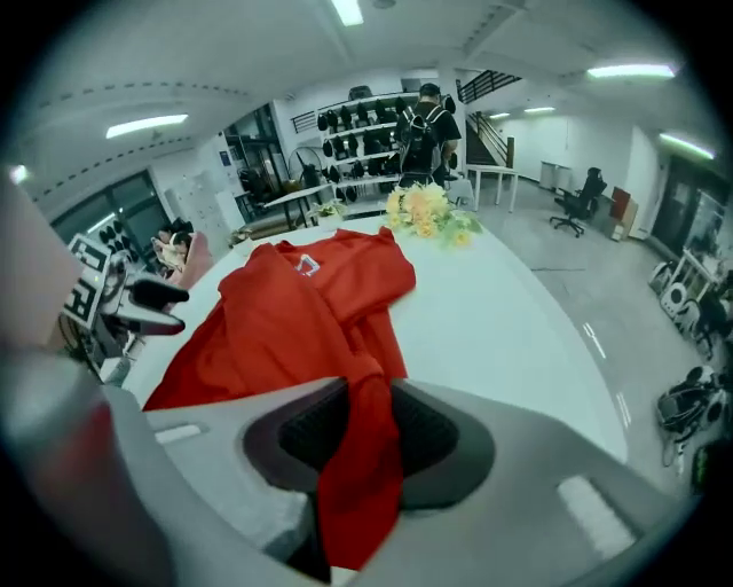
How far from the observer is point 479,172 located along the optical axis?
7.038 ft

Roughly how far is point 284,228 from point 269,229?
1.386 ft

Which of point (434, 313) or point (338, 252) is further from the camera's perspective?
point (338, 252)

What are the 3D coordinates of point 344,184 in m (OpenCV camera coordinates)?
(-0.345, -1.779, 2.508)

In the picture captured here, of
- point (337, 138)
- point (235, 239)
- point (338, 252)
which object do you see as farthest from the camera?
point (337, 138)

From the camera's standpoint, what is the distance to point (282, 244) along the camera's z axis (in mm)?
384

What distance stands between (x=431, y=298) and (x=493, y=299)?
0.082m

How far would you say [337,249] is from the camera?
1.039ft

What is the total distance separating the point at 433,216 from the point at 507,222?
292.6 centimetres

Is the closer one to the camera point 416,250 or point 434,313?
point 434,313

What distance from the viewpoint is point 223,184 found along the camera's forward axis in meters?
3.172

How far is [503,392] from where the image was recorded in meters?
0.115

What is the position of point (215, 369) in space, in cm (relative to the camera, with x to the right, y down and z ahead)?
(-18.3, 9.2, 16.2)

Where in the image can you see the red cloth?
(361, 459)

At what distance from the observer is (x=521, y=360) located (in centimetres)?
13.0

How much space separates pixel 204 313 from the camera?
0.923 feet

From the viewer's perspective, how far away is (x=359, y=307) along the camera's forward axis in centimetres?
18.0

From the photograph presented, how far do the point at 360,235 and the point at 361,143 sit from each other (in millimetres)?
2812
